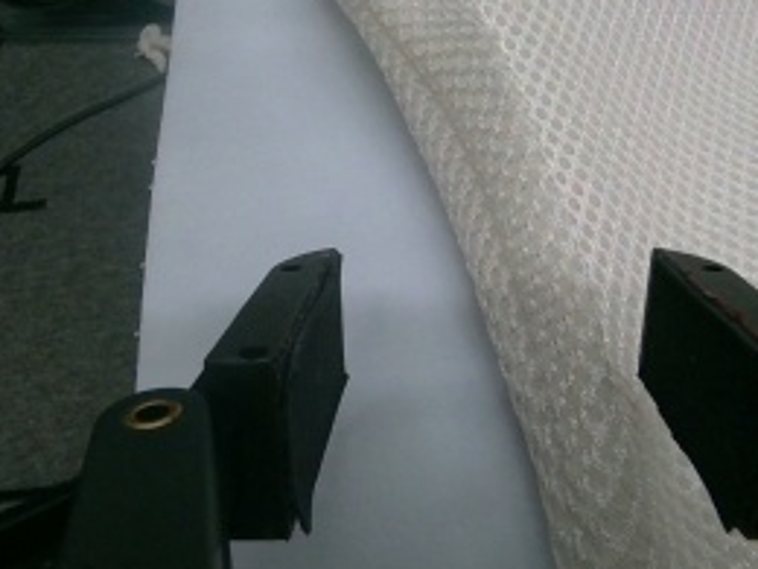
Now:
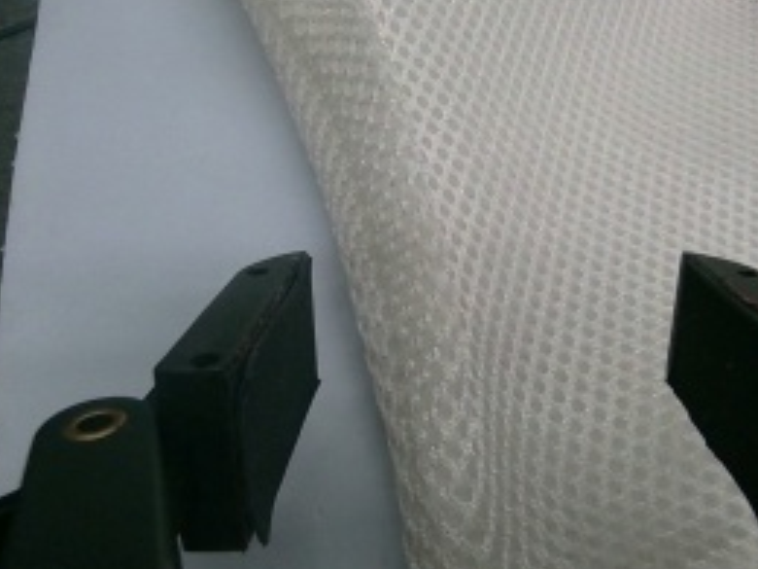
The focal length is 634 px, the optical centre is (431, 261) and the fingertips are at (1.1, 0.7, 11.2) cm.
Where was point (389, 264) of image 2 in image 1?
[522, 268]
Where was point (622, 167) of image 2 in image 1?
[746, 176]
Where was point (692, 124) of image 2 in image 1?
out of view
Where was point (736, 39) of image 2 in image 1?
out of view
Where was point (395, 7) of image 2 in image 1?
[509, 25]
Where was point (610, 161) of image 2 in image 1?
[733, 170]
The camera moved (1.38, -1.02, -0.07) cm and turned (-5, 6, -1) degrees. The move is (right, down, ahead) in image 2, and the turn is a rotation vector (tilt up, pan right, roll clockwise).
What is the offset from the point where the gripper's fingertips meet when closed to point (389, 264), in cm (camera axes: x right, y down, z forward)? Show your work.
Same point in image 1: (522, 268)
Lens distortion: small
Corrected for the turn = (522, 268) rotated by (5, -6, 1) degrees = (455, 214)
Shift in x = 455 - 389 = 66 px
Pixels from centre = 455 - 431 = 24 px
Depth = (focal length * move right - pixels from centre * move ahead) / shift = (634 * 1.38 - 24 * (-0.07)) / 66 = (874.92 - (-1.68)) / 66 = 876.6 / 66 = 13.3 cm
Right of the camera = (x - centre x) * depth / focal length = (389 - 431) * 13.3 / 634 = -0.9 cm
Down from the camera = (y - centre y) * depth / focal length = (264 - 261) * 13.3 / 634 = 0.1 cm
Offset = (right, down, depth) - fingertips = (-0.9, 0.1, 13.3) - (1.1, 0.7, 11.2) = (-2.0, -0.6, 2.1) cm
Between the fingers? no
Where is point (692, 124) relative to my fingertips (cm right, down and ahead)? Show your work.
Same point in image 1: out of view, so can't triangulate
Estimated depth: about 17.5 cm
Right of the camera = (x - centre x) * depth / focal length = (692 - 431) * 17.5 / 634 = 7.2 cm
Down from the camera = (y - centre y) * depth / focal length = (124 - 261) * 17.5 / 634 = -3.8 cm
Offset = (right, down, depth) - fingertips = (7.2, -3.8, 17.5) - (1.1, 0.7, 11.2) = (6.1, -4.5, 6.3) cm
Between the fingers? no
